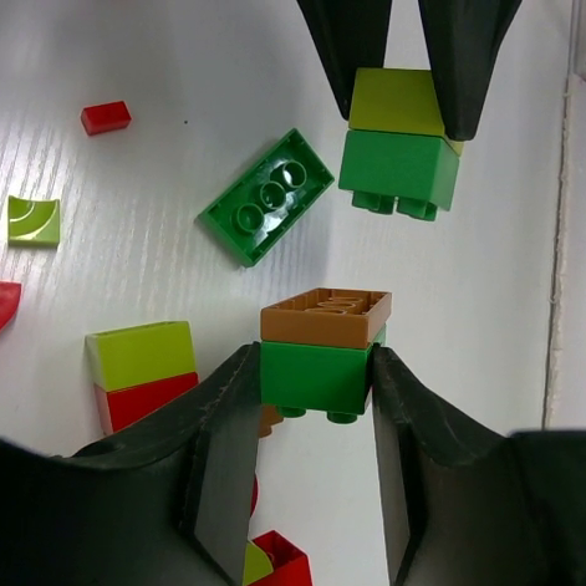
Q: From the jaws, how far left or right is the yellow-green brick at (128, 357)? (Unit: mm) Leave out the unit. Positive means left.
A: 66
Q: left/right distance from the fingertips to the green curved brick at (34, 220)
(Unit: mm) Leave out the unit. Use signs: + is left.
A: 102
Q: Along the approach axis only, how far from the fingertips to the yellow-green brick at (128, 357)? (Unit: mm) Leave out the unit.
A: 11
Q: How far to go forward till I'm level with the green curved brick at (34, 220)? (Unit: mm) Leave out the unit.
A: 52
